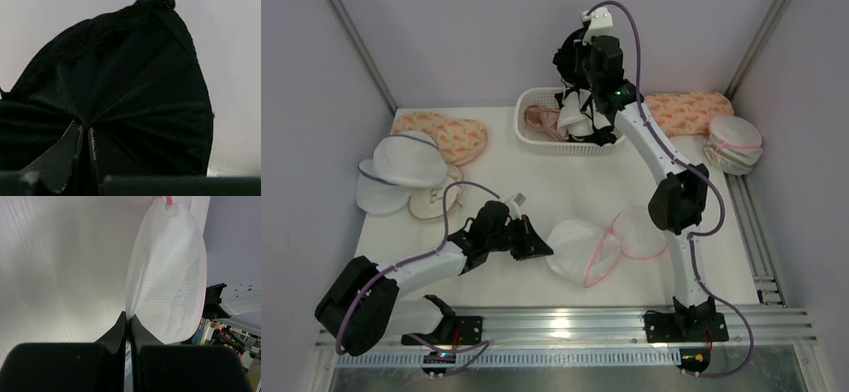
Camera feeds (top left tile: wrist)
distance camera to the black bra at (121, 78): 14 cm.
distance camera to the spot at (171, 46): 16 cm.
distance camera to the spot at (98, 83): 14 cm.
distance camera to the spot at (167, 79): 16 cm.
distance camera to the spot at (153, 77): 15 cm.
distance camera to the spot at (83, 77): 14 cm.
